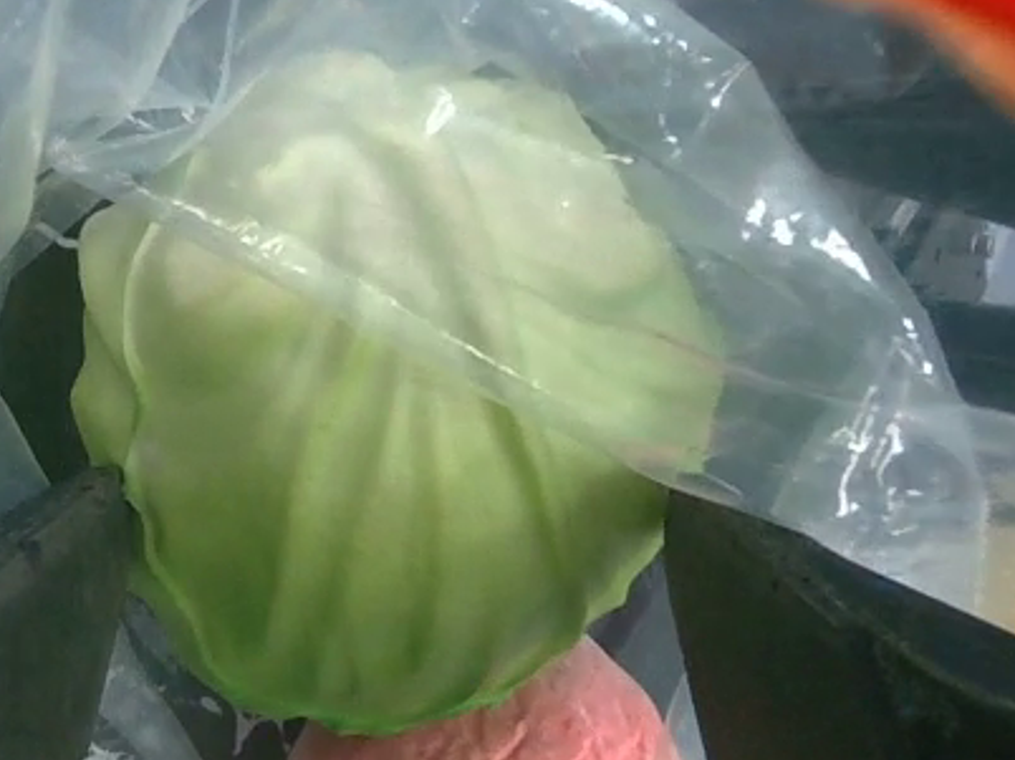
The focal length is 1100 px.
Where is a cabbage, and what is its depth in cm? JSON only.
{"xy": [395, 253], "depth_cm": 13.2}
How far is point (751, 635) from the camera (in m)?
0.117
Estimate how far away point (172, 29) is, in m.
0.176
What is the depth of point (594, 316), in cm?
14.0
